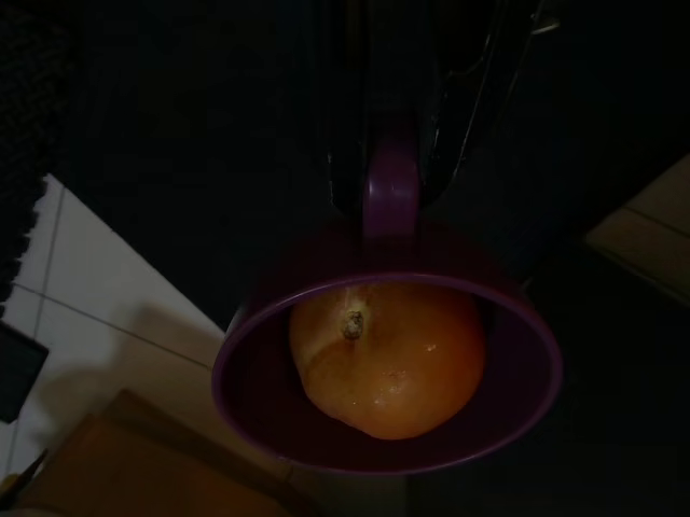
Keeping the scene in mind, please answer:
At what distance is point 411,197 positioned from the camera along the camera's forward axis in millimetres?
76

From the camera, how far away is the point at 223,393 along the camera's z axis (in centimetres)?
11.4

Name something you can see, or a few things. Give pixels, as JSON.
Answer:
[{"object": "orange fruit", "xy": [385, 355]}]

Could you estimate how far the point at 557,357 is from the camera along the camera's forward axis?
0.337ft

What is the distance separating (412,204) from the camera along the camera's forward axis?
77 millimetres

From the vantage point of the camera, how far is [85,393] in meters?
0.793
